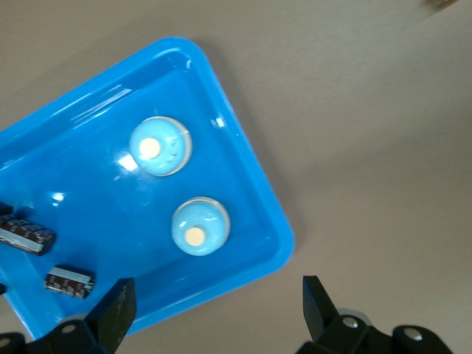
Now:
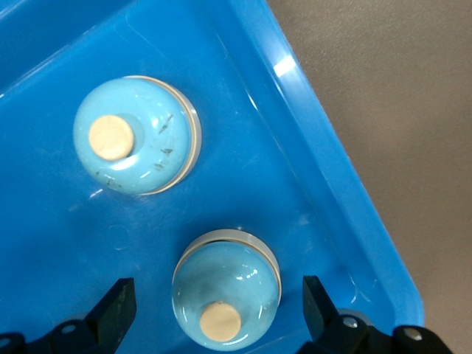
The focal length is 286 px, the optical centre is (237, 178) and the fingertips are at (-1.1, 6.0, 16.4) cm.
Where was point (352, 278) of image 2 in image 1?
[265, 226]
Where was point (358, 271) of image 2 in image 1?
[265, 221]
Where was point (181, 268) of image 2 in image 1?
[177, 213]
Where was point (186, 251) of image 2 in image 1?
[181, 206]
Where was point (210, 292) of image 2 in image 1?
[191, 222]
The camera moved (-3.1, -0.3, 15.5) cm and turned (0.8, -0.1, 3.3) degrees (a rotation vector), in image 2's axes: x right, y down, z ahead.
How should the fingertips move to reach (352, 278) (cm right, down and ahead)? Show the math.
Same point in image 1: (265, 226)
Lens distortion: small
Corrected for the turn = (265, 226) rotated by (-0.8, 0.1, -3.3) degrees = (268, 228)
Parallax in x = 268 - 352 = -84 px
Pixels from centre = 268 - 237 = 31 px
Depth = (focal length · move right - pixels from centre · move ahead) / parallax = (286 · (-3.1) - 31 · 15.5) / (-84) = (-886.6 - 480.5) / (-84) = -1367.1 / (-84) = 16.3 cm
Right of the camera = (x - centre x) · depth / focal length = (352 - 237) · 16.3 / 286 = 6.6 cm
Down from the camera = (y - centre y) · depth / focal length = (278 - 178) · 16.3 / 286 = 5.7 cm
Offset = (right, down, depth) - fingertips = (6.6, 5.7, 16.3) - (-1.1, 6.0, 16.4) = (7.7, -0.3, -0.1) cm
Is that point where the fingertips would close? no
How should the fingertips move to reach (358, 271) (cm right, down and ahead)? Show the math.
Same point in image 1: (265, 221)
Lens distortion: small
Corrected for the turn = (265, 221) rotated by (-0.8, 0.1, -3.3) degrees = (268, 223)
Parallax in x = 268 - 358 = -90 px
Pixels from centre = 268 - 237 = 31 px
Depth = (focal length · move right - pixels from centre · move ahead) / parallax = (286 · (-3.1) - 31 · 15.5) / (-90) = (-886.6 - 480.5) / (-90) = -1367.1 / (-90) = 15.2 cm
Right of the camera = (x - centre x) · depth / focal length = (358 - 237) · 15.2 / 286 = 6.4 cm
Down from the camera = (y - centre y) · depth / focal length = (271 - 178) · 15.2 / 286 = 4.9 cm
Offset = (right, down, depth) - fingertips = (6.4, 4.9, 15.2) - (-1.1, 6.0, 16.4) = (7.5, -1.1, -1.2) cm
Is that point where the fingertips would close? no
